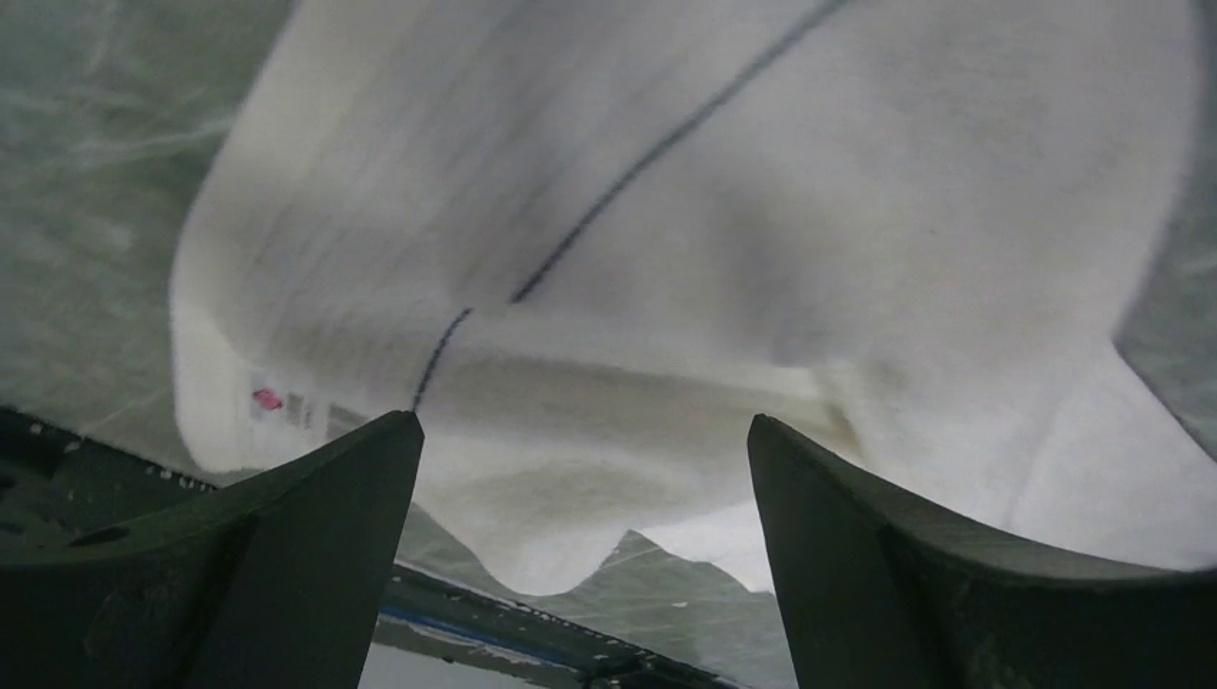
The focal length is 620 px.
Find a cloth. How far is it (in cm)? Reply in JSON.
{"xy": [584, 226], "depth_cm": 15.7}
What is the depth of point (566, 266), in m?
0.167
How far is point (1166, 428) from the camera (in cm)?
25.4
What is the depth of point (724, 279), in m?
0.173
